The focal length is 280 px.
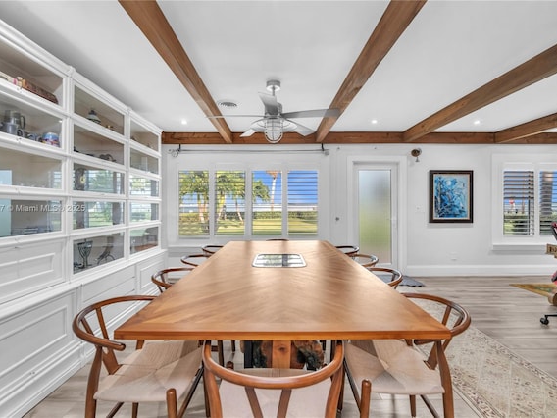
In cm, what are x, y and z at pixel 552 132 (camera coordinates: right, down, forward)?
(484, -134, 505)

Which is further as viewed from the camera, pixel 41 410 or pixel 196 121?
pixel 196 121

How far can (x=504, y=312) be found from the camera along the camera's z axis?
3.35m

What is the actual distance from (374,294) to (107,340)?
1.24 m

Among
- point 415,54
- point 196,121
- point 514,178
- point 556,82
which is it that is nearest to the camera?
point 415,54

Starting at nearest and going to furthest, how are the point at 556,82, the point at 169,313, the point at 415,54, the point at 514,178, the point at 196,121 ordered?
the point at 169,313 → the point at 415,54 → the point at 556,82 → the point at 196,121 → the point at 514,178

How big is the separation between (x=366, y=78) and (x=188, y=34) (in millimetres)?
1458

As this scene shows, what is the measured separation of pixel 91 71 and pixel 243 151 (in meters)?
2.64

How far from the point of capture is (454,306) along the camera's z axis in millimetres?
1440

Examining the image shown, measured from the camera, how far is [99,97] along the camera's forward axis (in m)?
2.63

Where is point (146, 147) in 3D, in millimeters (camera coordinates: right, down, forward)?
(-1776, -821, 3729)

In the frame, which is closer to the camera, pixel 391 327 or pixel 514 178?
pixel 391 327

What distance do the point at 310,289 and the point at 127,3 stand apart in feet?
6.18

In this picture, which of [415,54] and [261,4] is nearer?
[261,4]

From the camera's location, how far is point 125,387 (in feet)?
3.94

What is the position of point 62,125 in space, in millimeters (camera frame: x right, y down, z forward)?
(-1671, -646, 2131)

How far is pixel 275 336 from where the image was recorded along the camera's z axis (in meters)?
1.01

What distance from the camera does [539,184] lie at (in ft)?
16.9

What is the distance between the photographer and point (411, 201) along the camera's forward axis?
505cm

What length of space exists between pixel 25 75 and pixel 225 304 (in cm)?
222

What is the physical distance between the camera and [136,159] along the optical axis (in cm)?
357

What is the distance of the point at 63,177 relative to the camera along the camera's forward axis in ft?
7.00

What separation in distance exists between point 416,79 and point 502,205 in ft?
12.1
